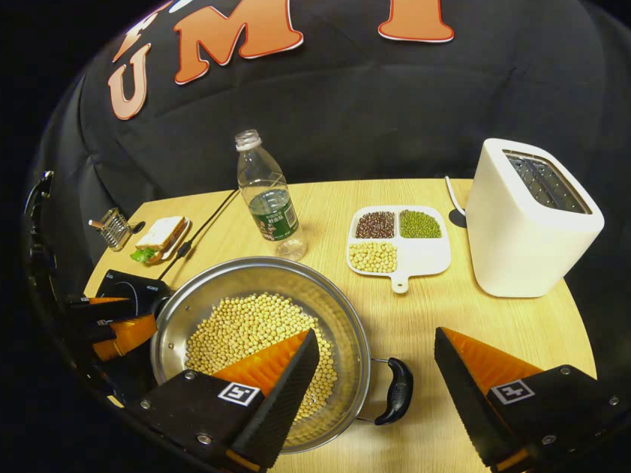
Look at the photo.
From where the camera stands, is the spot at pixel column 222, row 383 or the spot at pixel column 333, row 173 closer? The spot at pixel column 222, row 383.
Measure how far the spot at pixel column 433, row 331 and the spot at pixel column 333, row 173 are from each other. 18.8 inches.
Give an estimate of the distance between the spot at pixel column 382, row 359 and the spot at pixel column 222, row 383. 8.4 inches.
